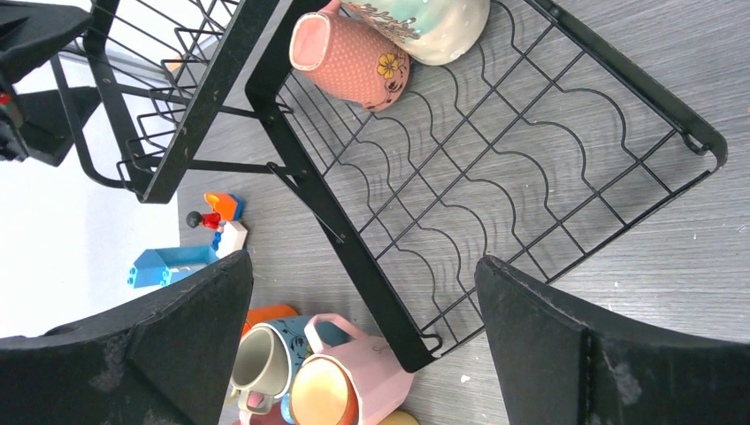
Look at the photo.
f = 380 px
**Question:** Does going left move the gripper away from the handle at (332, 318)?
**Answer:** No.

**Question:** Is the orange mug at (258, 312) a place that the pink mug at (348, 57) reaches by moving closer to the camera or farther from the camera?
**Answer:** Farther.

**Question:** Direction to move the orange mug at (258, 312) so it's aligned with the gripper (right/left, image frame)?
**Answer:** Right.

**Question:** Looking at this image, would you say the pink mug at (348, 57) sits to the right of the gripper?
**Answer:** No.

